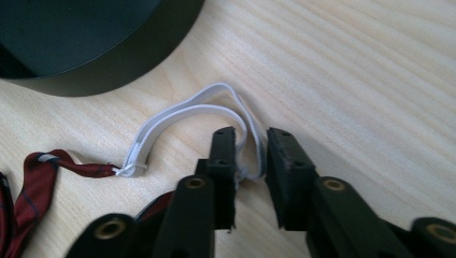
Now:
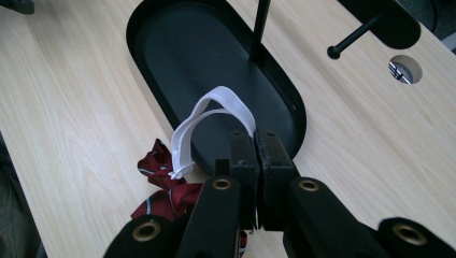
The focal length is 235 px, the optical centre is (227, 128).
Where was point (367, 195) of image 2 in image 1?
[406, 21]
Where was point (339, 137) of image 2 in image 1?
out of view
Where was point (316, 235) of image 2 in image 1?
on the gripper
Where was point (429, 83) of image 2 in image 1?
out of view
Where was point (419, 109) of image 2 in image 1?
out of view
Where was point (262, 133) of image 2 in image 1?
on the gripper
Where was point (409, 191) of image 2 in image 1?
out of view
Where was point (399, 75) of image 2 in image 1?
out of view
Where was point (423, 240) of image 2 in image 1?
on the gripper
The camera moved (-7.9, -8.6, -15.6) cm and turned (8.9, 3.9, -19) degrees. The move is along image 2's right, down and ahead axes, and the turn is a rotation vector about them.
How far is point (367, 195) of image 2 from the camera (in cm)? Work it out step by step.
Same point in image 1: (406, 21)
Lens distortion: small
Without the rotation = (406, 21) rotated by (-8.9, -3.9, 19) degrees = (393, 121)
Parallax in y = 121 − 195 = -74 px
Pixels from centre = 121 − 128 = -7 px
Depth = (focal length × move down − pixels from centre × move ahead) ÷ parallax = (235 × (-8.6) − (-7) × (-15.6)) ÷ (-74) = (-2021 − 109.2) ÷ (-74) = -2130.2 ÷ (-74) = 28.8 cm
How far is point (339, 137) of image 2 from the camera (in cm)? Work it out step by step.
Same point in image 1: out of view, so can't triangulate
Estimated depth ≈ 30.6 cm
